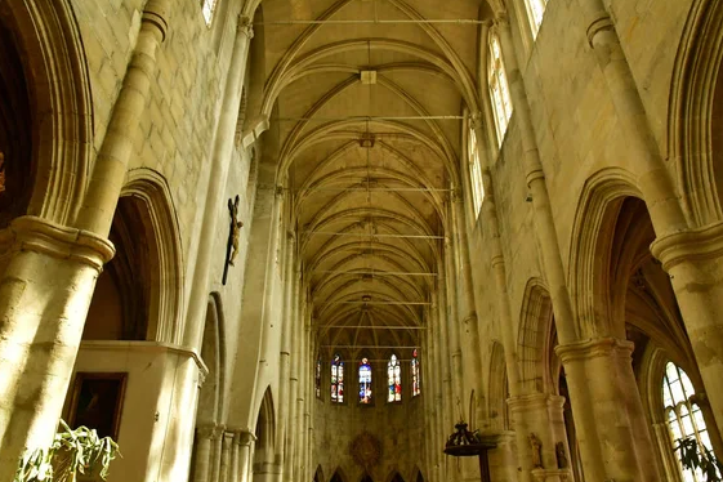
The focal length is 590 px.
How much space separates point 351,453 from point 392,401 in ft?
13.4

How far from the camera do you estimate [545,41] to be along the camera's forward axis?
408 inches

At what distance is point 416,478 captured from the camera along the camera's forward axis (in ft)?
113

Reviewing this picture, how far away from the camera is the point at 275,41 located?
1625 cm

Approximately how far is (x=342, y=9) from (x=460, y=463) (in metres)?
14.4

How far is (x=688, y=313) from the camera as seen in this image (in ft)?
18.9

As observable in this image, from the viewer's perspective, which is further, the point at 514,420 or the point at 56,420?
the point at 514,420

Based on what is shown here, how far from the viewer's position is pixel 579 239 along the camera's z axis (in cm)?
907

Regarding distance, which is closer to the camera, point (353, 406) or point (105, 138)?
point (105, 138)

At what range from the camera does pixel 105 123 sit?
20.5 feet

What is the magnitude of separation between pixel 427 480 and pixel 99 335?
24.3 m

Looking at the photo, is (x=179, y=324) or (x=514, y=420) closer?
(x=179, y=324)

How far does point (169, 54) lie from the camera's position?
8.16 metres

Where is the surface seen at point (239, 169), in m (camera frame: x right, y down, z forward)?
(-3.07, -1.79, 14.86)

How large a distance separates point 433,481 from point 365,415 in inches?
426

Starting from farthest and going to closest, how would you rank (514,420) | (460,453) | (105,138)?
(460,453) > (514,420) > (105,138)

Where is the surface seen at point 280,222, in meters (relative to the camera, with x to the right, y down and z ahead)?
(-2.79, -0.64, 20.37)

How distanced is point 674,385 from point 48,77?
1788 centimetres

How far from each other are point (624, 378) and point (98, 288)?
26.4 feet

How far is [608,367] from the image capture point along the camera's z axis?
8.39m

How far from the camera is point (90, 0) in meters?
6.05

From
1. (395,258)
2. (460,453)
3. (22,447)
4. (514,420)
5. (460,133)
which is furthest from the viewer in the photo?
(395,258)

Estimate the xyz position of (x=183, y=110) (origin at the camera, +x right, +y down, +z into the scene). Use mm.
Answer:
(-2632, -1936, 8785)
